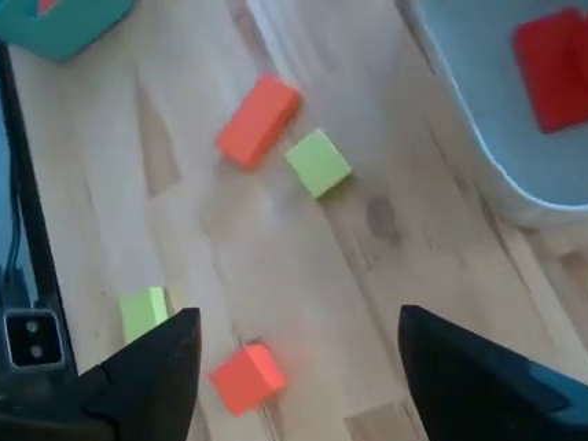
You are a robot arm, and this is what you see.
In order to be centred horizontally, the yellow-green block at (142, 312) would have to be shifted to the right.
direction to move the yellow-green block at (142, 312) to reach the orange block at (245, 377), left or right: right
